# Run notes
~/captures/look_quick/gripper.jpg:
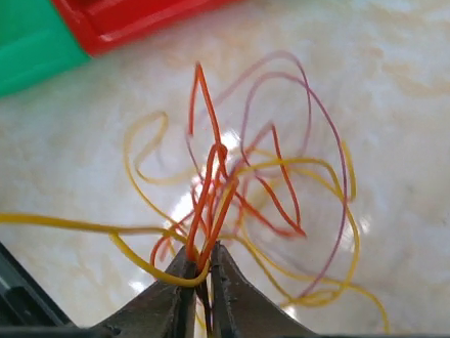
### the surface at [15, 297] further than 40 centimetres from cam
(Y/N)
N

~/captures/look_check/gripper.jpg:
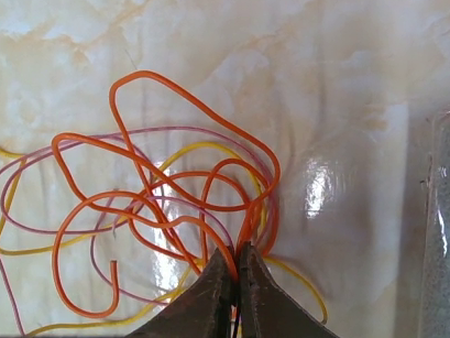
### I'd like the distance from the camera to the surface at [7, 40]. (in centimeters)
20.6 centimetres

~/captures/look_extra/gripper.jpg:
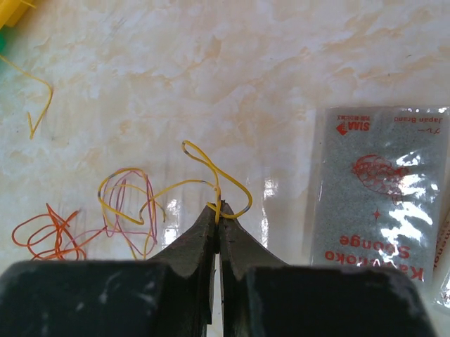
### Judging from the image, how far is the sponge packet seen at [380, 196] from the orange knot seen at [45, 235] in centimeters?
31.9 centimetres

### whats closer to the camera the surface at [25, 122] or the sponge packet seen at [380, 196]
The sponge packet seen at [380, 196]

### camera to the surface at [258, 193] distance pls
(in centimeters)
22.1 centimetres

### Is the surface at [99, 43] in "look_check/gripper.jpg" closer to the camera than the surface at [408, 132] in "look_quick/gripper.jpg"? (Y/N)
Y

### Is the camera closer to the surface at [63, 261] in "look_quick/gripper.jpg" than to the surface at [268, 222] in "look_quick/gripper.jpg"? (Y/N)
N

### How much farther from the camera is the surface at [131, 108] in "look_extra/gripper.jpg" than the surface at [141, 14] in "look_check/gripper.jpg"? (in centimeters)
8.8 centimetres

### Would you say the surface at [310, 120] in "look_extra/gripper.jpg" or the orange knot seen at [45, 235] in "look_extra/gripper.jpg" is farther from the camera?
The orange knot seen at [45, 235] in "look_extra/gripper.jpg"

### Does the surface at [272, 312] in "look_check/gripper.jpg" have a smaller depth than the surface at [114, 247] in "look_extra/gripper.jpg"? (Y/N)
Y

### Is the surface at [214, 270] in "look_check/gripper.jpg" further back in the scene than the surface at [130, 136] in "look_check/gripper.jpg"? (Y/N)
N

